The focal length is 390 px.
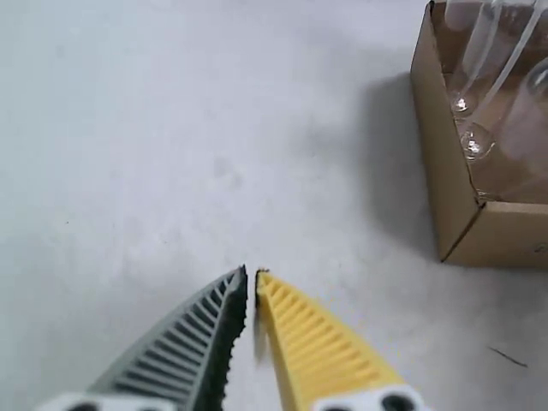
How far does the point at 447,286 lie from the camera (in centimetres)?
18.7

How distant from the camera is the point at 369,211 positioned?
214mm

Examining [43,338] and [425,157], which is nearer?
[43,338]

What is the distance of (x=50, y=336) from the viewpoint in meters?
0.182

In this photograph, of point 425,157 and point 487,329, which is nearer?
point 487,329

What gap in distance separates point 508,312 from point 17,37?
16.26 inches

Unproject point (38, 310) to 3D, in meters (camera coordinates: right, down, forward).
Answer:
(-0.116, 0.051, 0.190)

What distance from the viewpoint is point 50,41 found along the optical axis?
0.324 metres

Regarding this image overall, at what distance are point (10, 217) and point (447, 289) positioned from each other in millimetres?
240

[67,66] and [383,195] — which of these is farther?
[67,66]

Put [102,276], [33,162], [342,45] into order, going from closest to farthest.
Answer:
[102,276] → [33,162] → [342,45]

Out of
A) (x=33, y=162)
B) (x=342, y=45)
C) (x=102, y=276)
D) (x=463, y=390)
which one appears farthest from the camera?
(x=342, y=45)

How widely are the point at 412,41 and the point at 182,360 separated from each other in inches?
11.60

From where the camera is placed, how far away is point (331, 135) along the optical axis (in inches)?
9.75

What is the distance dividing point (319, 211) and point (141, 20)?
24.6cm

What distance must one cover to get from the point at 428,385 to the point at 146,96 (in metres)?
0.248

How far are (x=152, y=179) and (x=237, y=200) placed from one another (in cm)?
5.5

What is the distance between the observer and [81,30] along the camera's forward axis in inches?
13.02

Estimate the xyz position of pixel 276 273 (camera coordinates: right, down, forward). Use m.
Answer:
(0.001, 0.034, 0.195)

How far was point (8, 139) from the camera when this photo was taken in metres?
0.259

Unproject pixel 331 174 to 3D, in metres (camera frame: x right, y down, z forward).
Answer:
(0.034, -0.019, 0.230)

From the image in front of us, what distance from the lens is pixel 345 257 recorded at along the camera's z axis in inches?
7.81

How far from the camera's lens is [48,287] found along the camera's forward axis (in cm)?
19.7
